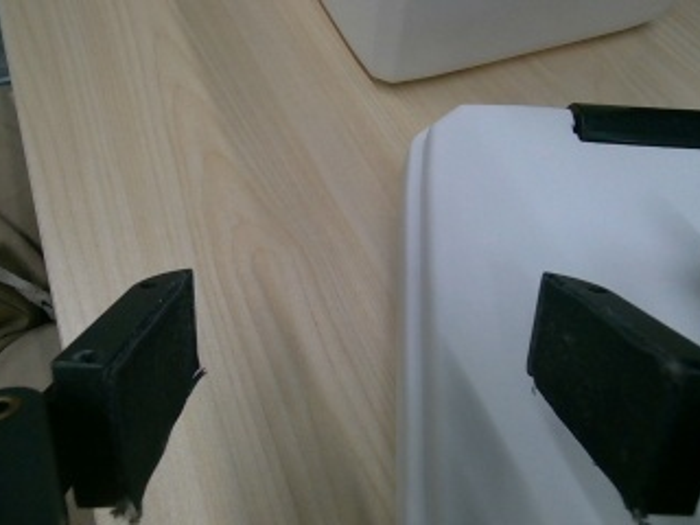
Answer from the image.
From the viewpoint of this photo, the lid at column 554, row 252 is 14.6 cm away.
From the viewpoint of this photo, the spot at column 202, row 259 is 16.9 cm away.
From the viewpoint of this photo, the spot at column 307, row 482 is 13.6 cm away.
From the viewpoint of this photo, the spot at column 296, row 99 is 21.1 cm away.
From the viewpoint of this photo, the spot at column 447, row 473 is 11.5 cm away.
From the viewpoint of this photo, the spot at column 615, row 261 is 14.6 cm away.
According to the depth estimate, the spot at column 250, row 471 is 13.6 cm from the camera.
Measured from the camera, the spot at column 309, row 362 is 15.3 cm away.
